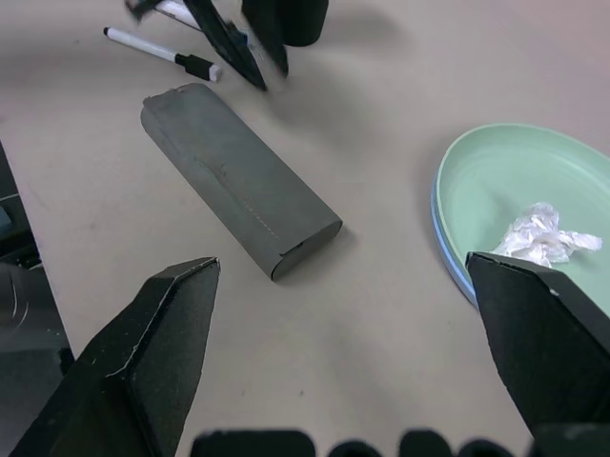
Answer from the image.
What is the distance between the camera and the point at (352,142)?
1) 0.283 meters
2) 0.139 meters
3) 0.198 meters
1)
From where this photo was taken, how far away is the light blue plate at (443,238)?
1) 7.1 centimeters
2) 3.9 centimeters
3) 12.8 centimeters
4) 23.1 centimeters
4)
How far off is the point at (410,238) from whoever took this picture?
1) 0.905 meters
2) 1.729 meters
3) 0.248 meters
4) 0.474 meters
3)
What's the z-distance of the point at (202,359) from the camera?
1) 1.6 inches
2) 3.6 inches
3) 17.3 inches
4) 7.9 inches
2)
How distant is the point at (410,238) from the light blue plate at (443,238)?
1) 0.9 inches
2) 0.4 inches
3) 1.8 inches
1)
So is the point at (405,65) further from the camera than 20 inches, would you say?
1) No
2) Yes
1)
